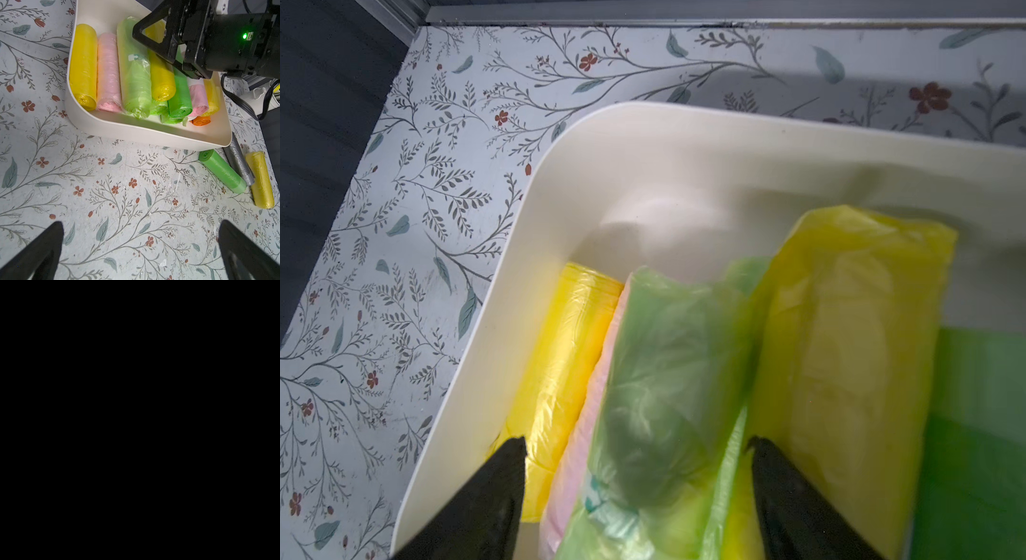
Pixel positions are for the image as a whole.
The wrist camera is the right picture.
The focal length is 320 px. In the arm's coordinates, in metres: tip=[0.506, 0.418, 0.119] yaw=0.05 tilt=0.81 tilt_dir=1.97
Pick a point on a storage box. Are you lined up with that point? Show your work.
Storage box: pixel (645, 143)
Going straight down, the gripper lands at: (647, 455)
Offset right in the picture ≈ -0.012 m
Offset up in the picture ≈ 0.129 m
Picture right, in the arm's axes = (cos(yaw), sin(yaw)) = (cos(0.05), sin(0.05)) = (0.999, 0.050)
Picture up, in the arm's axes = (-sin(yaw), cos(yaw)) = (-0.050, 0.999)
Move = offset right · picture right + offset up · picture up = -0.012 · (0.999, 0.050) + 0.129 · (-0.050, 0.999) = (-0.018, 0.128) m
New position = tip + move = (0.506, 0.418) + (-0.018, 0.128) = (0.488, 0.546) m
Length of the move = √((-0.018)² + 0.128²) = 0.129 m
Lined up (within 0.02 m)? 0.129 ≥ 0.02, so no
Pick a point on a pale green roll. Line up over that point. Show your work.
Pale green roll: pixel (664, 390)
Going straight down, the gripper lands at: (647, 455)
Offset right in the picture ≈ 0.006 m
Offset up in the picture ≈ 0.018 m
Picture right, in the arm's axes = (cos(yaw), sin(yaw)) = (cos(0.05), sin(0.05)) = (0.999, 0.050)
Picture up, in the arm's axes = (-sin(yaw), cos(yaw)) = (-0.050, 0.999)
Move = offset right · picture right + offset up · picture up = 0.006 · (0.999, 0.050) + 0.018 · (-0.050, 0.999) = (0.005, 0.018) m
New position = tip + move = (0.506, 0.418) + (0.005, 0.018) = (0.511, 0.436) m
Length of the move = √(0.005² + 0.018²) = 0.019 m
Lined up to begin with (within 0.02 m)? 0.019 < 0.02, so yes
